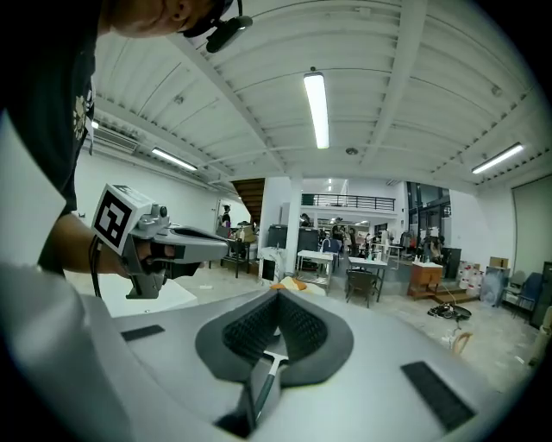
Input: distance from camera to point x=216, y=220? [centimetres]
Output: around 497.1 cm
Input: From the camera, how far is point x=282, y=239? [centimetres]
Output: around 322.9 cm
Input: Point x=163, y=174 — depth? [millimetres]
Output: around 3120 mm
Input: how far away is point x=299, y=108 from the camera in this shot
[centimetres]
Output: around 144.4 cm
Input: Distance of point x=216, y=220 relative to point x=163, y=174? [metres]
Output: around 2.549 m
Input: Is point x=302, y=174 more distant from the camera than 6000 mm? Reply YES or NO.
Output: NO
